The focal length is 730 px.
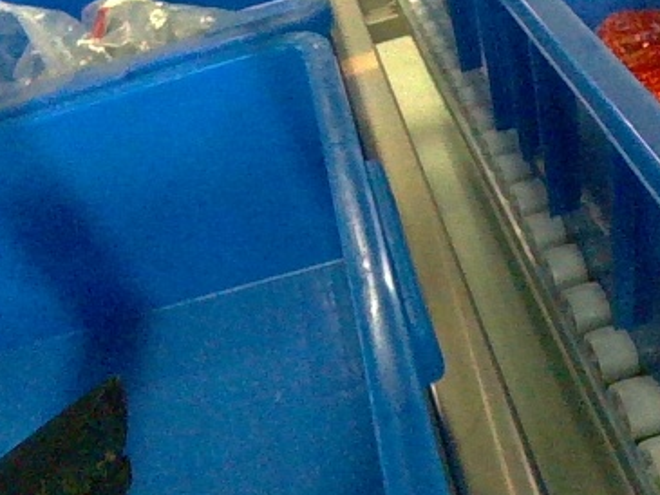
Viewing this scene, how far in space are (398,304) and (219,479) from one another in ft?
0.704

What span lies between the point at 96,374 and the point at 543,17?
344mm

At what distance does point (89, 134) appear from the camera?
40.7 centimetres

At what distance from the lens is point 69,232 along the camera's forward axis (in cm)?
44.8

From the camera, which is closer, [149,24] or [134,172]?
[134,172]

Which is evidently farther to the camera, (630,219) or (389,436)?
(630,219)

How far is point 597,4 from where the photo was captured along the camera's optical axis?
0.415 meters

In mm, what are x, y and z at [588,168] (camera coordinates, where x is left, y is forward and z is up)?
(-136, 374, 41)

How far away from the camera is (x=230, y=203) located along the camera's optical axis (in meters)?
0.448

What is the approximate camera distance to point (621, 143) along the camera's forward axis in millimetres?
276

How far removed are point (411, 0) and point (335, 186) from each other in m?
0.558

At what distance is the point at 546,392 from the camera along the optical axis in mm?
405

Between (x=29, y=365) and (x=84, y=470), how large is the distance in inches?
17.58

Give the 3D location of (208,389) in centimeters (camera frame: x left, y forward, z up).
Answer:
(7.3, 44.3, -8.6)

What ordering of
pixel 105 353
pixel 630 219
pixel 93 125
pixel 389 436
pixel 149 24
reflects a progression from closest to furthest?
1. pixel 389 436
2. pixel 630 219
3. pixel 93 125
4. pixel 105 353
5. pixel 149 24

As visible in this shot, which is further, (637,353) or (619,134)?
(637,353)

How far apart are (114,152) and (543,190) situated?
0.287 meters

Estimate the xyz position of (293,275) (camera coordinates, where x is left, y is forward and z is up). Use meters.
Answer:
(0.024, 0.491, -0.019)

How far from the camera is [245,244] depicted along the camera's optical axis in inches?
18.56

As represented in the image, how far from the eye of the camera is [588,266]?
17.42 inches

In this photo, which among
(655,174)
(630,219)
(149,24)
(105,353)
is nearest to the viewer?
(655,174)

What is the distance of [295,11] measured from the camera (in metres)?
0.409

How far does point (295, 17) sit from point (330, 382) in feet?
0.687
